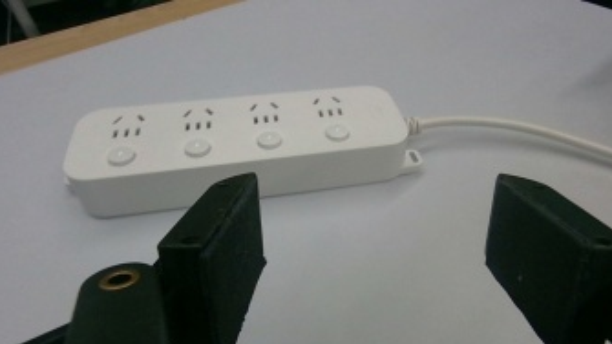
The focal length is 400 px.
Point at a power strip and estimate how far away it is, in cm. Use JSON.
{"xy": [318, 139], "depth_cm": 24.5}
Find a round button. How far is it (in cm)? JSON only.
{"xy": [123, 154], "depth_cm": 22.4}
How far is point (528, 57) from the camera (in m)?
0.388
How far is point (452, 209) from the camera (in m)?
0.253
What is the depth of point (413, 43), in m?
0.398
